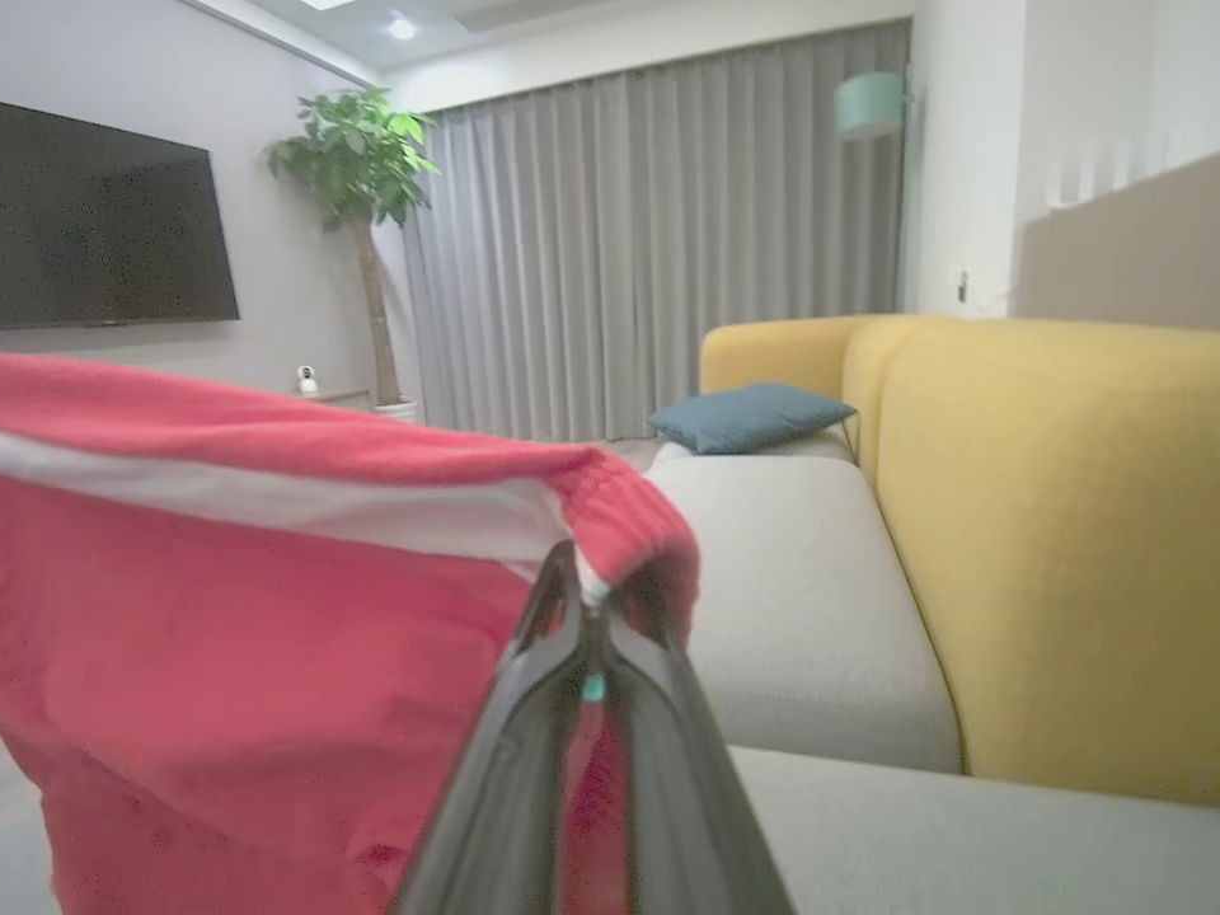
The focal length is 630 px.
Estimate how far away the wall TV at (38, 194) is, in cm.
214.4
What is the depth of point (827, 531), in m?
1.067
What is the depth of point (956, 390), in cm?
83.2
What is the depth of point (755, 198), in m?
3.437
